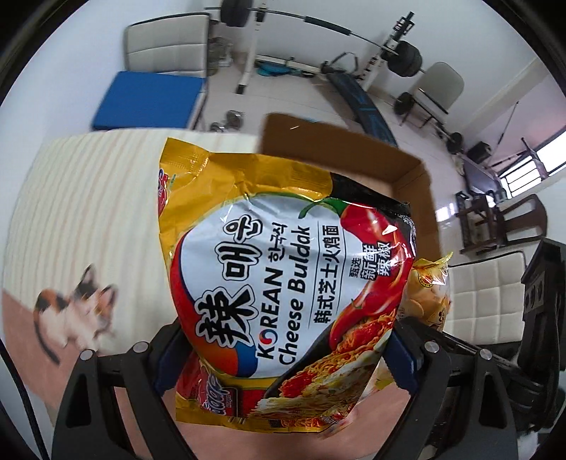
> How far is the weight bench seen at (360,95) beyond the point at (290,283) as seen from the camera? Answer in a sentence.
The weight bench seen at (360,95) is farther from the camera than the point at (290,283) by 124.3 cm.
> Which one is closer to the lens, the blue mat seen at (152,99) or the open cardboard box seen at (414,176), in this image? Answer in a sentence.
Between the blue mat seen at (152,99) and the open cardboard box seen at (414,176), the lens is nearest to the open cardboard box.
> Give me the depth of the point at (300,396). Tell me briefly.
The point at (300,396) sits 7.4 cm from the camera.
> The point at (317,215) or the point at (420,86): which one is farther away from the camera? Answer in a sentence.
Of the point at (317,215) and the point at (420,86), the camera is farther from the point at (420,86).
